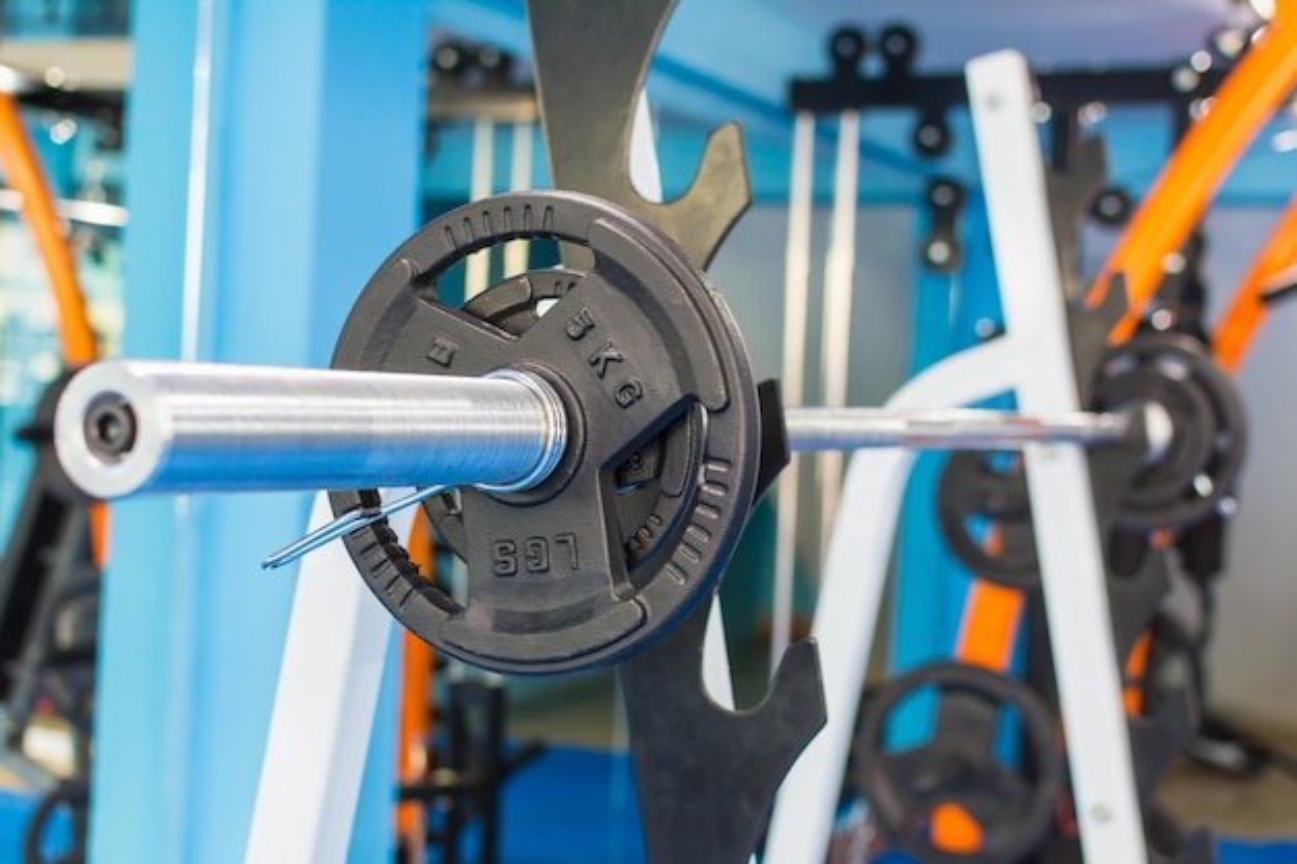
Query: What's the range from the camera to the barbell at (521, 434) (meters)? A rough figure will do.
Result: approximately 1.87 m
